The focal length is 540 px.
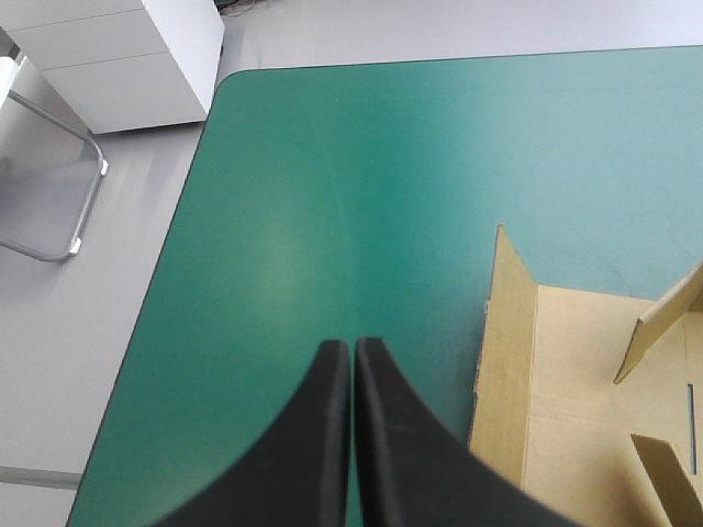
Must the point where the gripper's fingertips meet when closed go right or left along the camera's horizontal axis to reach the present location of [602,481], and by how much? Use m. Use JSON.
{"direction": "right", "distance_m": 0.163}

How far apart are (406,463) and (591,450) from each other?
0.349 metres

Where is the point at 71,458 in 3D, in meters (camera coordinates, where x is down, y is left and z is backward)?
(0.583, 0.722, -1.439)

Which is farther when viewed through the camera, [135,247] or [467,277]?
[135,247]

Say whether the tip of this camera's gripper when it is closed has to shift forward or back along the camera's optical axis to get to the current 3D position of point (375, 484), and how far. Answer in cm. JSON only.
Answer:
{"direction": "back", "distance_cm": 4.8}

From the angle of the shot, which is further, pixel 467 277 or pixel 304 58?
pixel 304 58

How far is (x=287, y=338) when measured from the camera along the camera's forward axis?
44.8cm

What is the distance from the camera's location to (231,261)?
0.497 metres

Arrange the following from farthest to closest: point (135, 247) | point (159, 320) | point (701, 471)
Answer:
point (135, 247) > point (159, 320) > point (701, 471)

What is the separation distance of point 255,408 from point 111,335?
1.352 meters

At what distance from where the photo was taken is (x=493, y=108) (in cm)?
53.4

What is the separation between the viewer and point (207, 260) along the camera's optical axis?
0.502m

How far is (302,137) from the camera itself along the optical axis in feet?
1.842

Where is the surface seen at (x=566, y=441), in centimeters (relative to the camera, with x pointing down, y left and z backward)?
(13.9, -14.7, -36.9)

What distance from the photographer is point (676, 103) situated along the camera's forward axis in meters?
0.496

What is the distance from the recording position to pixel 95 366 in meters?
1.570

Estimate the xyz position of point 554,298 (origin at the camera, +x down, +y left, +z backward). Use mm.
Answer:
(48, -160, -422)

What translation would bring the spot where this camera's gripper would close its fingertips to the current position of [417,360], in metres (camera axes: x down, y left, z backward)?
(0.064, -0.053, -0.299)

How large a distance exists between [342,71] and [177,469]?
0.422 meters

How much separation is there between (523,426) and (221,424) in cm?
22.3

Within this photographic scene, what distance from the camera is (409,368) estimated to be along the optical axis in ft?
1.368

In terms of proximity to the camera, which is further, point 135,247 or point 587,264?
point 135,247

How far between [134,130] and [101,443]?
1837 mm

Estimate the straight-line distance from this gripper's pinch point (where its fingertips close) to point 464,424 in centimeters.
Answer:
30.0

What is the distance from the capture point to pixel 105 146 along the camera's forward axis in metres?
2.043

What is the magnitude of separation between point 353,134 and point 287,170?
7.7 centimetres

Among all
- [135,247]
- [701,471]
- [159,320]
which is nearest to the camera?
[701,471]
